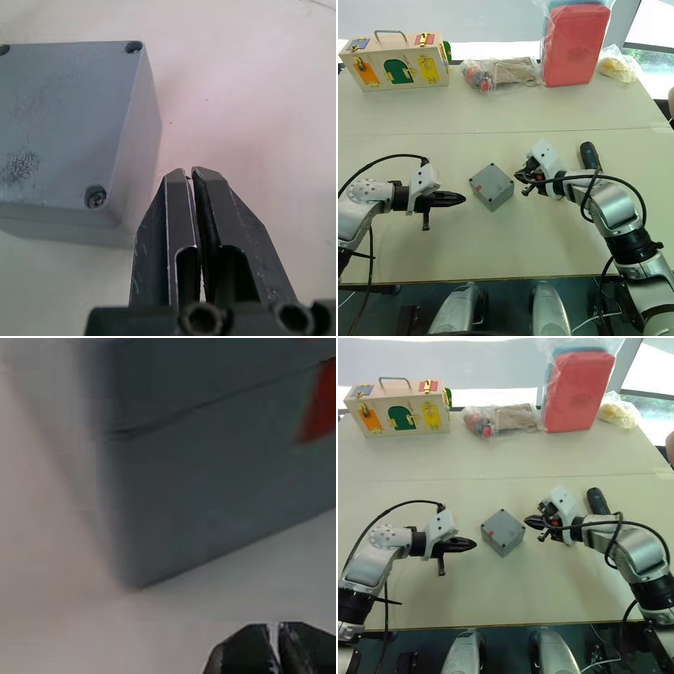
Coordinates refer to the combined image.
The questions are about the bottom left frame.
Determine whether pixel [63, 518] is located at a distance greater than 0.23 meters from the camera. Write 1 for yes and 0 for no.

0

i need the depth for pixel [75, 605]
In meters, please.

0.125 meters.

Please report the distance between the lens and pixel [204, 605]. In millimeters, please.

125 millimeters.

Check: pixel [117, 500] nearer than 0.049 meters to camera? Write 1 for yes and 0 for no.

0

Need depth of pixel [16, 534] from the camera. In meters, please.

0.135 meters.

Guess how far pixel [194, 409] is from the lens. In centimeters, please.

10.0 centimeters.

